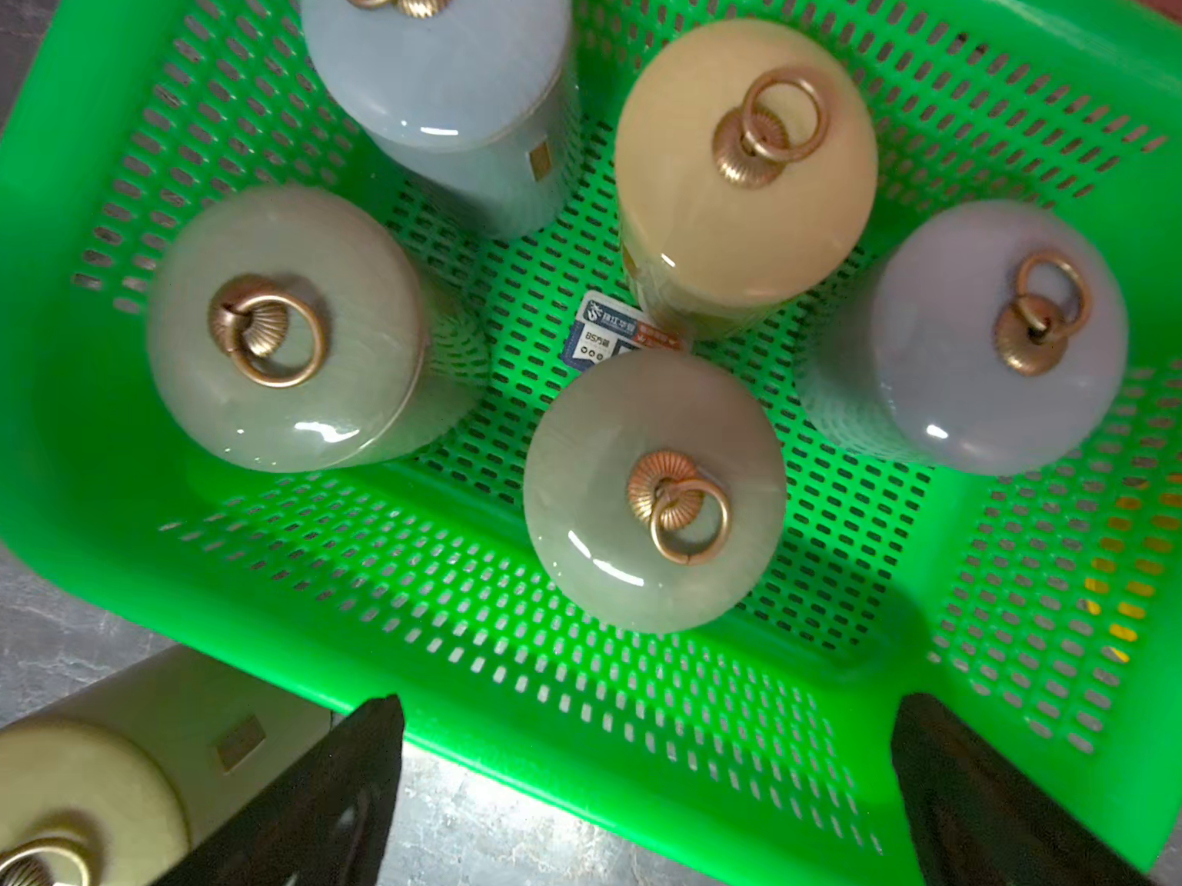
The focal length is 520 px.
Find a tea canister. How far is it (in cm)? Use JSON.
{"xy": [317, 352], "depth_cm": 14.1}
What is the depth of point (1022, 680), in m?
0.192
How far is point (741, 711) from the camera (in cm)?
19.9
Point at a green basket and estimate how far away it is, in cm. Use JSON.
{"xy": [1056, 595], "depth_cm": 19.1}
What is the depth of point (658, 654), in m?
0.207
